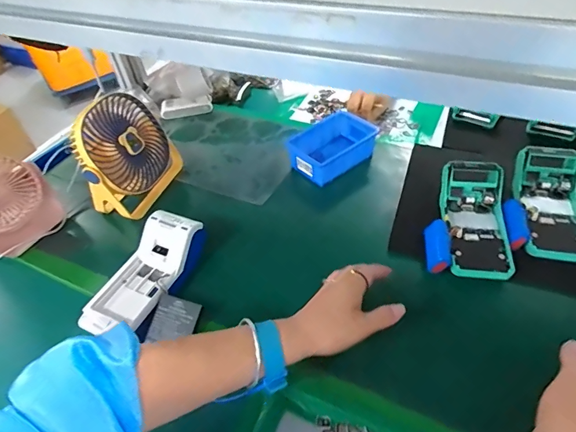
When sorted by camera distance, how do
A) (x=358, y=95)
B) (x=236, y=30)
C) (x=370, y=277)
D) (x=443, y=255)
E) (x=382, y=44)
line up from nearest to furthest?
(x=382, y=44)
(x=236, y=30)
(x=370, y=277)
(x=443, y=255)
(x=358, y=95)

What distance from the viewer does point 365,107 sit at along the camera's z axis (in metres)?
0.770

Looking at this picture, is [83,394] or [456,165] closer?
[83,394]

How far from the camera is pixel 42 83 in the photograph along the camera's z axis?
6.655 feet

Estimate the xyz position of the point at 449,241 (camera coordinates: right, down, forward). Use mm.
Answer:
(214, 33, 514)

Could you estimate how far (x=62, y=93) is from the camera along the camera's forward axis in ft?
6.879

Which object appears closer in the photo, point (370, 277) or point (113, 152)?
point (370, 277)

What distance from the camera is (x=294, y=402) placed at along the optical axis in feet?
1.394

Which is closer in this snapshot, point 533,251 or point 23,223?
point 533,251

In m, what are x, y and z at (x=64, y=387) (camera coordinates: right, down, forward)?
(-0.165, 0.127, 0.289)

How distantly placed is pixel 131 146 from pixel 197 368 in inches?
15.10

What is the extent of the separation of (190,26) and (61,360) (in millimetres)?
260

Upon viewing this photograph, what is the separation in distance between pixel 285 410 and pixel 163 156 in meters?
0.472

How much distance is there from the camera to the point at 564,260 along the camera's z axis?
1.633 feet

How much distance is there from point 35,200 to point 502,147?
79.2 centimetres

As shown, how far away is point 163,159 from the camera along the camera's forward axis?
27.46 inches

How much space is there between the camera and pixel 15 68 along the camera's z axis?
7.692ft

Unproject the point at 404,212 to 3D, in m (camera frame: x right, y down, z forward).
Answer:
(0.178, -0.005, 0.597)

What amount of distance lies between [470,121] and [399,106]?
0.508 feet

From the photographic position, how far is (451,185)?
558 mm

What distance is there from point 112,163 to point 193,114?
29.7 cm

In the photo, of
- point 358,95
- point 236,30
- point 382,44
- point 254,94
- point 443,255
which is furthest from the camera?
point 254,94

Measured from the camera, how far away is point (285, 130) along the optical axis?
2.650ft
